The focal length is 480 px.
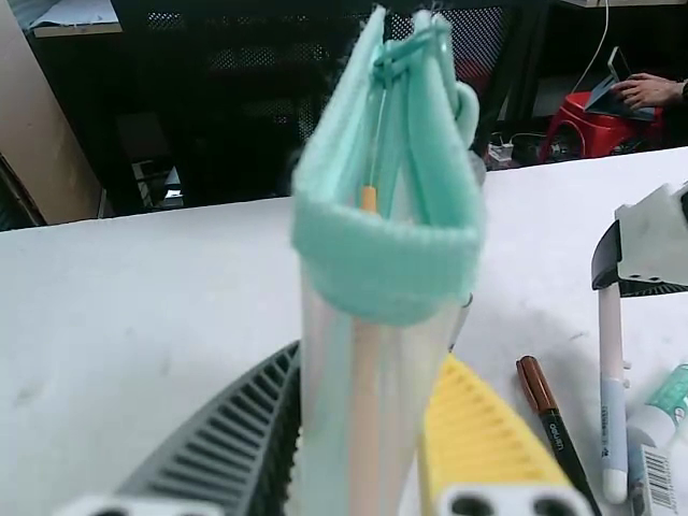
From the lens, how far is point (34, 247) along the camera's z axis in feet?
1.462

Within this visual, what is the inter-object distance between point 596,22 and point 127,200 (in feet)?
5.480

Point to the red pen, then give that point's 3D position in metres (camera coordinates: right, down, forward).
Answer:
(554, 425), at (0.117, 0.090, 0.275)

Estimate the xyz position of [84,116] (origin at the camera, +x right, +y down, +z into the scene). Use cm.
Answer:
(-70.8, -39.9, 131.6)

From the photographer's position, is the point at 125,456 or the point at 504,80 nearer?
the point at 125,456

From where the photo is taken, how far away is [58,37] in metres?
1.311

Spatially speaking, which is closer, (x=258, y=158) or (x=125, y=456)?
(x=125, y=456)

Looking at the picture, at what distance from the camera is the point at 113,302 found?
381 mm

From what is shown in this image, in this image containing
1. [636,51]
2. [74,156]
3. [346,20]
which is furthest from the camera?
[636,51]

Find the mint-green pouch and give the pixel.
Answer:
[376, 247]

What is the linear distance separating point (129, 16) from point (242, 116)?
16.1 centimetres

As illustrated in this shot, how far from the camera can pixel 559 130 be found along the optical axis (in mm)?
1624

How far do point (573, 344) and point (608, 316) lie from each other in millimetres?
56

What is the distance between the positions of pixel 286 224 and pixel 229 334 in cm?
14.6

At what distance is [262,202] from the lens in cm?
49.4

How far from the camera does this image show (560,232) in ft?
1.453

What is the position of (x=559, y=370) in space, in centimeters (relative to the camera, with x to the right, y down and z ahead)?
(13.9, 6.9, 31.9)

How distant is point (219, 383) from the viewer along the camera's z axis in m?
0.313

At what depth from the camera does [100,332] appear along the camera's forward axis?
354 mm
